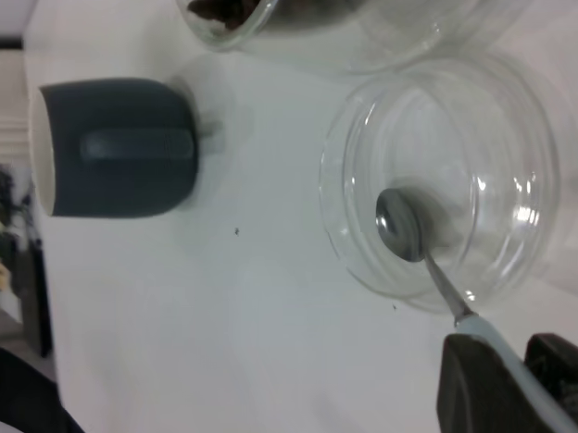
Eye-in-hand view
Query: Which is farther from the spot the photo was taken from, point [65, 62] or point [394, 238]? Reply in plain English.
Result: Point [65, 62] is further.
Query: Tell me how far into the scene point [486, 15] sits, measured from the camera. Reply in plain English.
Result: 17.3 centimetres or so.
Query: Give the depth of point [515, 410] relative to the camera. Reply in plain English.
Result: Depth: 9.2 centimetres.
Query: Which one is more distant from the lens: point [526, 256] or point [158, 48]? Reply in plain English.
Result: Point [158, 48] is the more distant one.
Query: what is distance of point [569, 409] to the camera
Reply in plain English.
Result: Estimated at 10.9 centimetres.
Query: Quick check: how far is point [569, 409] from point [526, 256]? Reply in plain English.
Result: Best guess: 6.9 centimetres.
